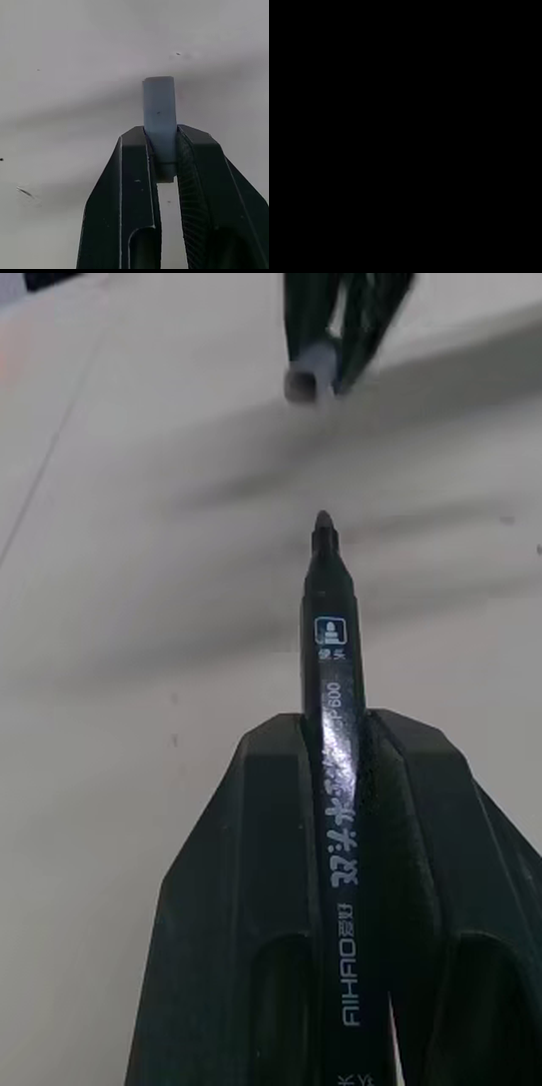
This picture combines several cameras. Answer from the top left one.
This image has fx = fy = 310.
the cap near x=160, y=115 span:
3.2 cm
camera range to the cap near x=160, y=115:
9.3 cm
